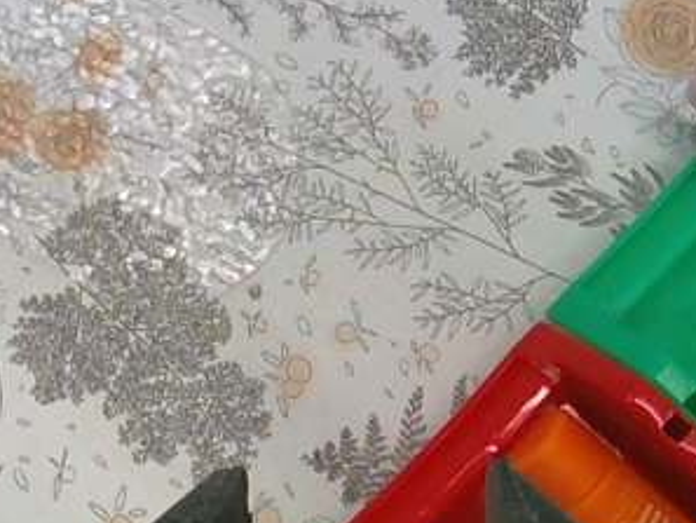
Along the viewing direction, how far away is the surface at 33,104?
Approx. 41.2 cm

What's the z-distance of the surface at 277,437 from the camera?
Approx. 36.2 cm

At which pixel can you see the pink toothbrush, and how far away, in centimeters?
Pink toothbrush not found

